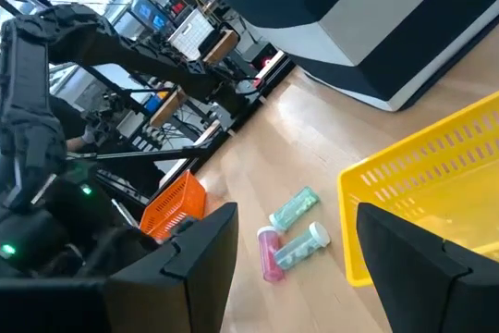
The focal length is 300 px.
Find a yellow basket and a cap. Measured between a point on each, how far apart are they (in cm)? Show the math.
Yellow basket: at (470, 178), depth ≈ 25.3 cm
Cap: at (318, 231), depth ≈ 31.3 cm
Gap in the image plane ≈ 13.4 cm
Depth gap = 31.3 - 25.3 = 6.0 cm
Distance = sqrt(gap in the image plane^2 + depth gap^2) = sqrt(13.4^2 + 6.0^2) = 14.7 cm
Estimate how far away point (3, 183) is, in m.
0.245
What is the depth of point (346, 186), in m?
0.278
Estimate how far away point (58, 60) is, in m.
0.434
